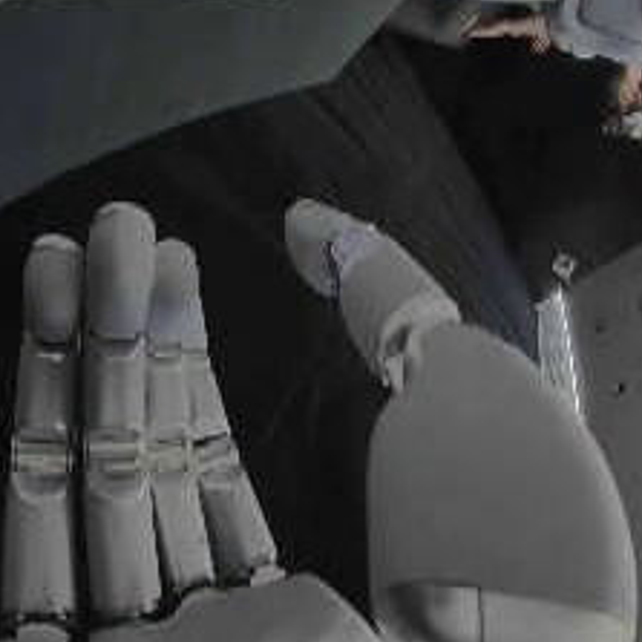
**Find the depth of the point at [626, 352]. I need it in m. Format: JSON**
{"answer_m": 2.17}

**Along the viewing direction, how far away is the point at [295, 50] (m)? Format: JSON**
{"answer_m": 0.52}

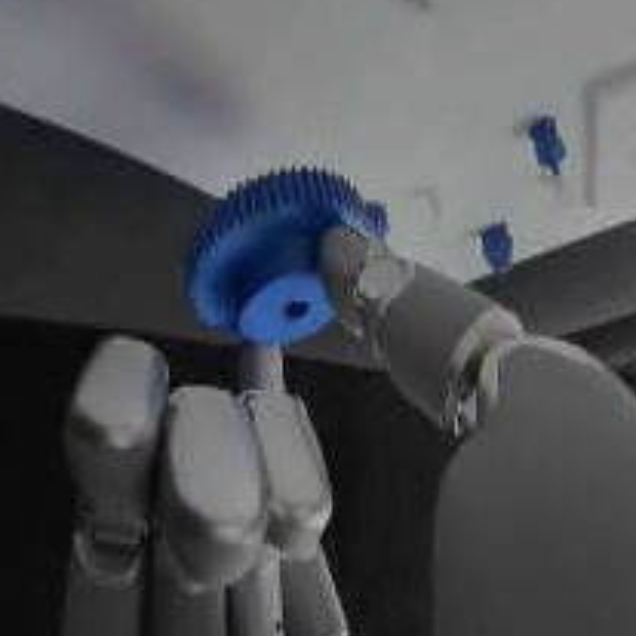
**Find the depth of the point at [90, 112]. I need it in m. Format: JSON**
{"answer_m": 0.13}

**Along the viewing direction, how far away is the point at [84, 299] (m)? Format: JSON**
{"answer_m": 0.25}

